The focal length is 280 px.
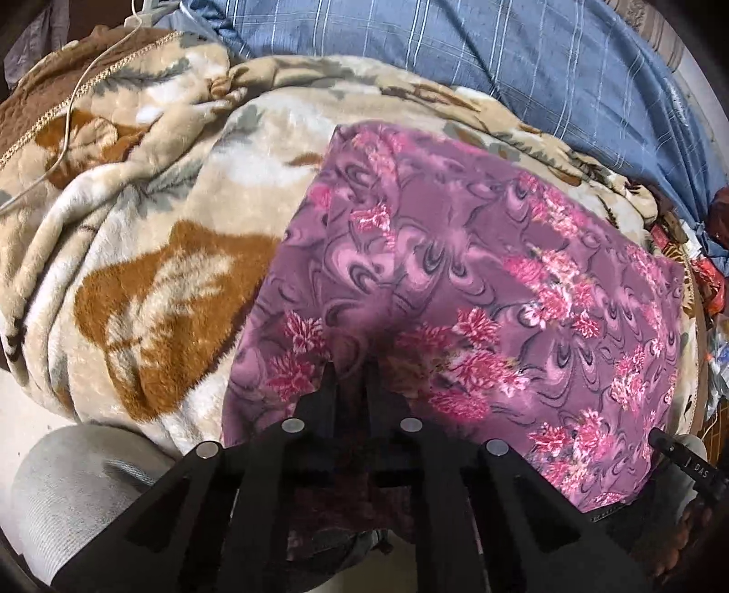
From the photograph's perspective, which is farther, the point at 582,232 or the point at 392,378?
the point at 582,232

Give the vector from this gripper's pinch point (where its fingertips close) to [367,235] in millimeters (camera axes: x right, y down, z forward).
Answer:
(8, -67, 7)

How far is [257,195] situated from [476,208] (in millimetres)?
138

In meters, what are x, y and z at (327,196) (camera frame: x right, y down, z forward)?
(-0.014, -0.059, 0.153)

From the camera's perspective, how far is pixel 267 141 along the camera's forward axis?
188mm

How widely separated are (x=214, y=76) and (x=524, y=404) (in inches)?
15.56

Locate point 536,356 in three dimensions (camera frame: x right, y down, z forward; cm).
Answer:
(9.8, 3.0, 12.3)

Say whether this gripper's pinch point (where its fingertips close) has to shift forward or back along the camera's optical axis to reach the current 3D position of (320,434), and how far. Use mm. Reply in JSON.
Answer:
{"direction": "back", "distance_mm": 56}

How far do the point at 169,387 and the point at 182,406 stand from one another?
11 mm

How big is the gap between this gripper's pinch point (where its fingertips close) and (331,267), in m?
0.051

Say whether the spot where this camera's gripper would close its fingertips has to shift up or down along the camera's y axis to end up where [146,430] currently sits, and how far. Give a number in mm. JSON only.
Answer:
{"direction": "down", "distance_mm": 33}

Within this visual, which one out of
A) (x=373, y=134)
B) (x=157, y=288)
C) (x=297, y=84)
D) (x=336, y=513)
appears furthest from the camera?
(x=297, y=84)

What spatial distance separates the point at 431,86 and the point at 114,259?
42.1cm

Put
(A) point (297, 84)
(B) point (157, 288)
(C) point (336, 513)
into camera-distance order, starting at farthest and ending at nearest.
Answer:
(A) point (297, 84) > (B) point (157, 288) > (C) point (336, 513)

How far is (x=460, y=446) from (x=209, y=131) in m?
0.280

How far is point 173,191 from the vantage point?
0.542ft

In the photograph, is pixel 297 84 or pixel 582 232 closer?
pixel 582 232

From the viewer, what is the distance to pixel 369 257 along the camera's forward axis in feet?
0.440

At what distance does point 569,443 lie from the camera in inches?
4.16

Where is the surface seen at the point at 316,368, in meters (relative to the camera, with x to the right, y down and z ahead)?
(-0.015, 0.030, 0.120)

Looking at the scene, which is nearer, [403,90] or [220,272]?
[220,272]

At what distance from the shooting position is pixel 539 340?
12.6cm

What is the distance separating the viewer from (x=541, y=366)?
121 millimetres

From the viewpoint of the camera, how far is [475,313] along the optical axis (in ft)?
0.420

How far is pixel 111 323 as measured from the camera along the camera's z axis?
0.115 m

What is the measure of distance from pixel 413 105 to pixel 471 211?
0.215 m

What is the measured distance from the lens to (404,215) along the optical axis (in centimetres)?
14.1
